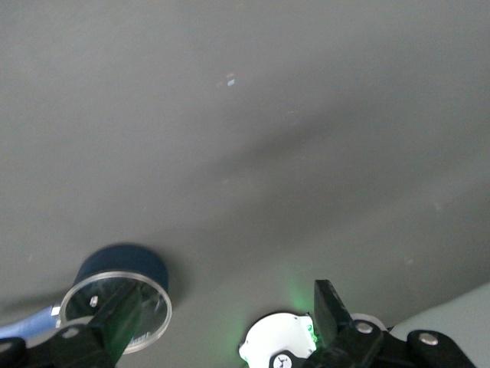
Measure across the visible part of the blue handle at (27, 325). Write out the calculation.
Real span ≈ 3.1 cm
Edges: (25, 318), (32, 336)
Apparent span = sqrt((32 - 25)^2 + (336 - 318)^2) = 19 px
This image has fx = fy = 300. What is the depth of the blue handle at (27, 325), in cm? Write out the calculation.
Distance from the camera = focal length * real span / apparent span = 300 * 3.1 / 19 = 48.9 cm
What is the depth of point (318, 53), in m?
0.47
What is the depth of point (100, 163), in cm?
46.5
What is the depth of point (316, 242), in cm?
62.4
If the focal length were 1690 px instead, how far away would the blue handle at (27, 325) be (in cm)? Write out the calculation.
Distance from the camera = focal length * real span / apparent span = 1690 * 3.1 / 19 = 275.7 cm
